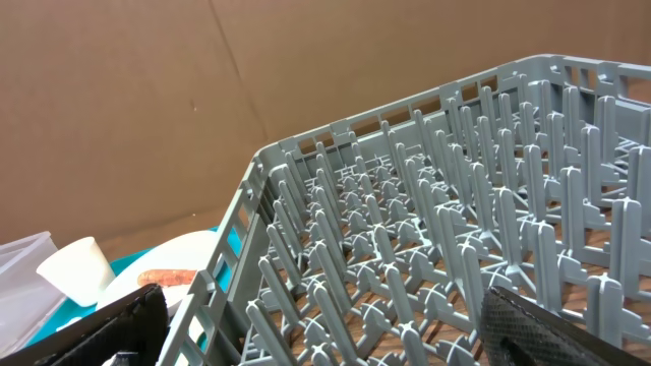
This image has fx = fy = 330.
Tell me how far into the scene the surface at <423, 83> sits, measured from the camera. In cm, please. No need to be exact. Maybe 56 cm.
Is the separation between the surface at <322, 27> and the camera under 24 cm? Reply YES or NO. NO
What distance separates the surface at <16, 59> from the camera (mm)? Roughly 568 mm.
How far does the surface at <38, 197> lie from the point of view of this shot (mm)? 705 mm, roughly.
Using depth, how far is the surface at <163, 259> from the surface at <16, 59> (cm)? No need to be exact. Just about 44 cm.
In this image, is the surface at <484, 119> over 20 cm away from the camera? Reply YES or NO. YES
